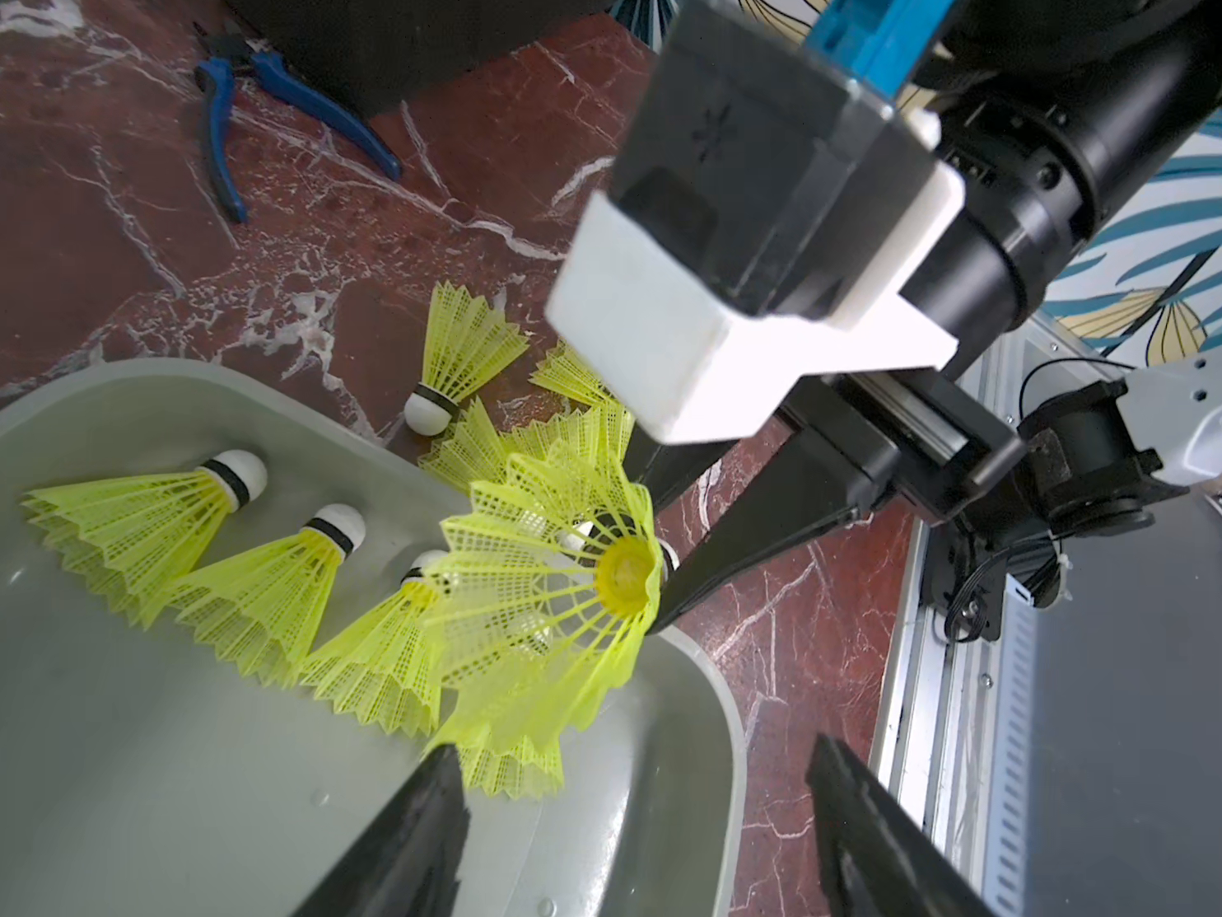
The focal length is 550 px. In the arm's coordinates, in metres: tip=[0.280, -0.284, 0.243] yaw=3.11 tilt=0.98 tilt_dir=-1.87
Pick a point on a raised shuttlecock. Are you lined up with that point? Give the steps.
Raised shuttlecock: at (533, 609)
Where the gripper would land if lowered vertically: (477, 749)
Offset right in the picture ≈ -0.011 m (measured in the arm's xy plane; from this camera angle, the point appears right of the landing spot)
Offset up in the picture ≈ 0.032 m
Picture right, in the arm's axes = (cos(yaw), sin(yaw)) = (cos(3.11), sin(3.11)) = (-1.000, 0.032)
Picture up, in the arm's axes = (-sin(yaw), cos(yaw)) = (-0.032, -1.000)
Move = offset right · picture right + offset up · picture up = -0.011 · (-1.000, 0.032) + 0.032 · (-0.032, -1.000) = (0.010, -0.032) m
New position = tip + move = (0.280, -0.284) + (0.010, -0.032) = (0.290, -0.316) m
Length of the move = √(0.010² + (-0.032)²) = 0.034 m
Lined up (within 0.02 m)? 0.034 ≥ 0.02, so no
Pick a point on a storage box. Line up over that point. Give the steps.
Storage box: at (62, 770)
Where the gripper would land if lowered vertically: (477, 749)
Offset right in the picture ≈ -0.166 m
Offset up in the picture ≈ -0.007 m
Picture right, in the arm's axes = (cos(yaw), sin(yaw)) = (cos(3.11), sin(3.11)) = (-1.000, 0.032)
Picture up, in the arm's axes = (-sin(yaw), cos(yaw)) = (-0.032, -1.000)
Move = offset right · picture right + offset up · picture up = -0.166 · (-1.000, 0.032) + (-0.007) · (-0.032, -1.000) = (0.166, 0.002) m
New position = tip + move = (0.280, -0.284) + (0.166, 0.002) = (0.446, -0.282) m
Length of the move = √(0.166² + 0.002²) = 0.166 m
Lined up before moving (within 0.02 m)? 0.166 ≥ 0.02, so no
